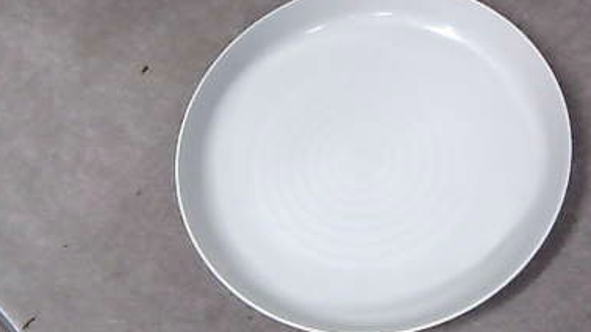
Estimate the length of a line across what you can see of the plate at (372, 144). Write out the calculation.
Actual span ≈ 18.4 cm
Edge pixels: (177, 159), (569, 159)
Span in the image = 569 - 177 = 392 px
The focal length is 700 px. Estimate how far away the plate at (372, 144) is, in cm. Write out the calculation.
Depth = focal length * actual span / span in the image = 700 * 18.4 / 392 = 32.9 cm
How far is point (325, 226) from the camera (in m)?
0.346
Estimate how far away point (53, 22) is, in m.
0.438
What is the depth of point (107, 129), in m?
0.403
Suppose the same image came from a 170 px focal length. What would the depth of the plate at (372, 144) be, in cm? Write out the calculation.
Depth = focal length * actual span / span in the image = 170 * 18.4 / 392 = 8.0 cm
